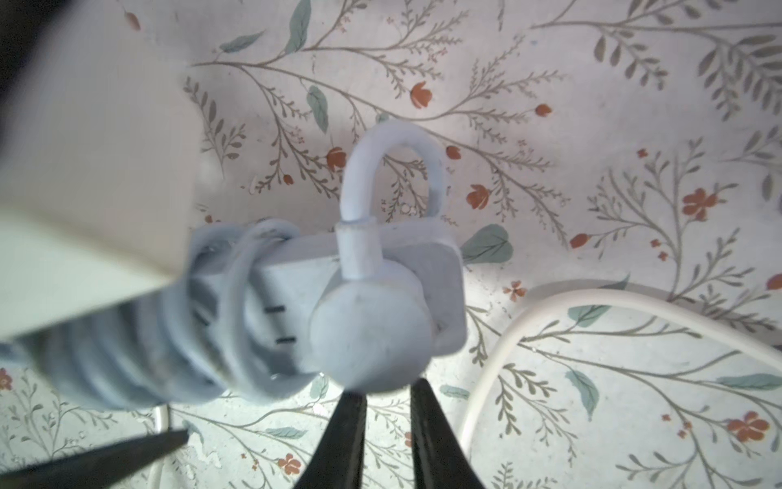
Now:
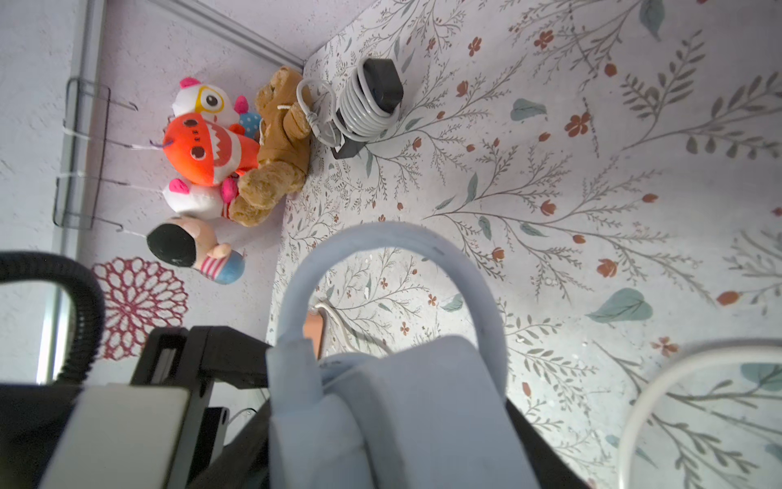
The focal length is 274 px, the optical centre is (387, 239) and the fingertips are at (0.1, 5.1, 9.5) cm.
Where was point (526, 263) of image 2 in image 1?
[378, 178]
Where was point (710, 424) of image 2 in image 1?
[532, 361]
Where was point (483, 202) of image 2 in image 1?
[317, 59]
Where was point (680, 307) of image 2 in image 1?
[538, 248]
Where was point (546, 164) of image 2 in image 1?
[429, 18]
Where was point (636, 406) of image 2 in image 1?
[484, 361]
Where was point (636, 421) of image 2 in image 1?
[488, 380]
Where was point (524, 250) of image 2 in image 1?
[378, 158]
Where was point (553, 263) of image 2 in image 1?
[415, 183]
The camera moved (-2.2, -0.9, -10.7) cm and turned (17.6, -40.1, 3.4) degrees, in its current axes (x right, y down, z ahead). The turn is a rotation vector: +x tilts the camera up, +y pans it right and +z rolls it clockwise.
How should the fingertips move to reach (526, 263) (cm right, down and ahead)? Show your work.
Match in image 1: (378, 178)
Lens distortion: small
With the camera's turn undone = (378, 178) rotated by (-17.6, 40.1, -3.4) degrees = (600, 256)
Disparity in x = 600 − 526 = 74 px
Pixels from centre = 600 − 387 = 213 px
Depth = (focal length × move right − pixels from centre × move ahead) ÷ disparity = (274 × (-2.2) − 213 × (-10.7)) ÷ 74 = (-602.8 − (-2279.1)) ÷ 74 = 1676.3 ÷ 74 = 22.7 cm
Right of the camera ≈ 11.6 cm
Down from the camera ≈ 1.8 cm
From the fingertips = (right, down, depth) − fingertips = (11.6, 1.8, 22.7) − (0.1, 5.1, 9.5) = (11.5, -3.3, 13.2) cm
Between the fingers? no
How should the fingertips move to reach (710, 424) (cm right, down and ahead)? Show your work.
Match in image 1: (532, 361)
Lens distortion: small
With the camera's turn undone = (532, 361) rotated by (-17.6, 40.1, -3.4) degrees = (1472, 874)
Disparity in x = 1472 − 710 = 762 px
Pixels from centre = 1472 − 387 = 1085 px
Depth = (focal length × move right − pixels from centre × move ahead) ÷ disparity = (274 × (-2.2) − 1085 × (-10.7)) ÷ 762 = (-602.8 − (-11609.5)) ÷ 762 = 11006.7 ÷ 762 = 14.4 cm
Right of the camera ≈ 17.1 cm
Down from the camera ≈ 9.1 cm
From the fingertips = (right, down, depth) − fingertips = (17.1, 9.1, 14.4) − (0.1, 5.1, 9.5) = (17.0, 4.0, 4.9) cm
Between the fingers? no
